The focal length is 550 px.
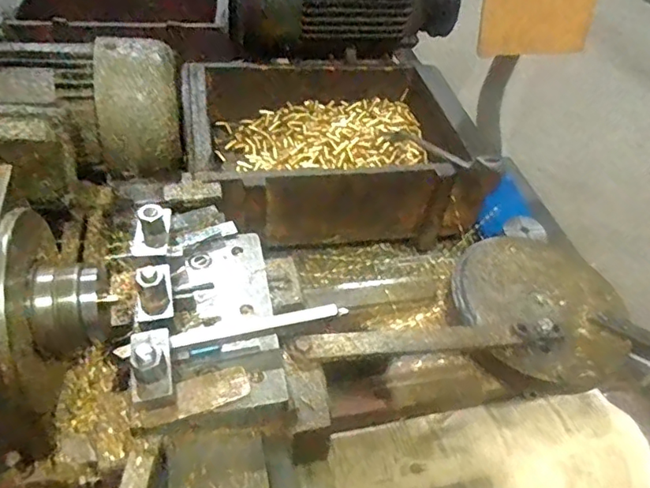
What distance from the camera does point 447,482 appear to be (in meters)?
0.533

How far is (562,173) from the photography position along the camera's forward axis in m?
2.475

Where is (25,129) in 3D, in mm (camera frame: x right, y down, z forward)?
(-317, -122, 592)

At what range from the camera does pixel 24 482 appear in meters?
0.416

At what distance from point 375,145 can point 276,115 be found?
0.630 ft

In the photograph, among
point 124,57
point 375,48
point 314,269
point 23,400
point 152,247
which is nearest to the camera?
point 23,400

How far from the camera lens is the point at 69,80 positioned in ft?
2.095

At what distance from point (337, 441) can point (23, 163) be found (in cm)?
45.2

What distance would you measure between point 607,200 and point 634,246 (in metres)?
0.498

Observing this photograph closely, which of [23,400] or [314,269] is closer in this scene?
[23,400]

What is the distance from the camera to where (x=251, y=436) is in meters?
0.426

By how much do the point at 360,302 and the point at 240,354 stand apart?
0.617 ft

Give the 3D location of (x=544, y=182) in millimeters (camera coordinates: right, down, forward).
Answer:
(959, -267, 2344)

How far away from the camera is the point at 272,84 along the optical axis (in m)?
0.951

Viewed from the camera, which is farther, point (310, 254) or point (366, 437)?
point (310, 254)

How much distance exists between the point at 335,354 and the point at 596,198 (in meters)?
2.284

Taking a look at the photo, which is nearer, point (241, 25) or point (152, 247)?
point (152, 247)

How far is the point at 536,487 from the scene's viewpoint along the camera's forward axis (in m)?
0.545

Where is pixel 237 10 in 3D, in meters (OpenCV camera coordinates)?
(-0.150, -0.401, 0.946)

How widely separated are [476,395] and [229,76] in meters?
0.669

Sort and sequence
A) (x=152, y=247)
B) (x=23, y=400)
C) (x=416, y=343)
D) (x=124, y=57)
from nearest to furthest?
(x=23, y=400)
(x=152, y=247)
(x=416, y=343)
(x=124, y=57)

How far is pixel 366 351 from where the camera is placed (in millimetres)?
503

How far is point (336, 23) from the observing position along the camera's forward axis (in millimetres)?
916
